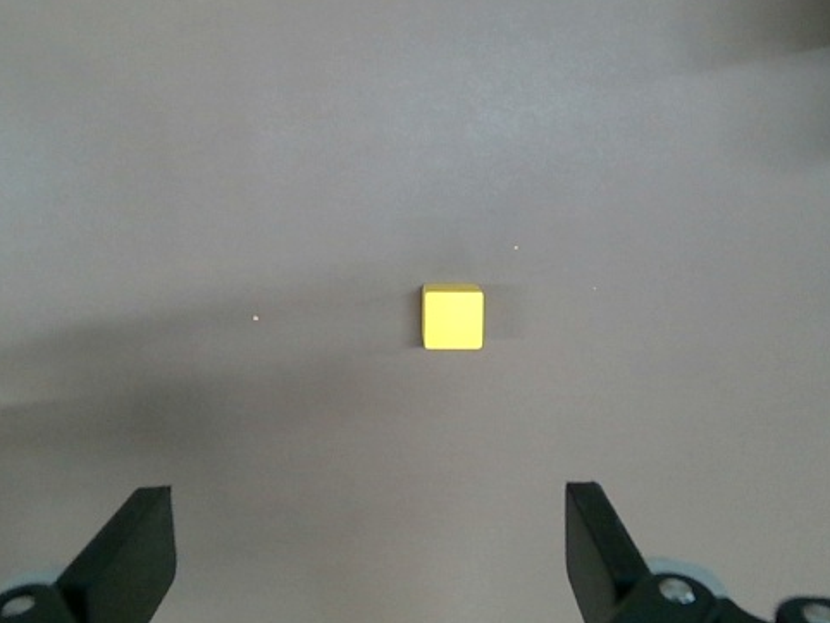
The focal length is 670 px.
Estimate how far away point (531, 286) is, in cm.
60.8
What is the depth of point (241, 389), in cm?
61.6
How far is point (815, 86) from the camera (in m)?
0.590
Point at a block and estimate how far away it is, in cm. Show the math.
Position in the image: (452, 317)
Endpoints: (452, 284), (452, 350)
Apparent size = 350 − 284 = 66 px
True size ≈ 5.6 cm
Depth = focal length × true size ÷ apparent size = 670 × 5.6 ÷ 66 = 56.8 cm
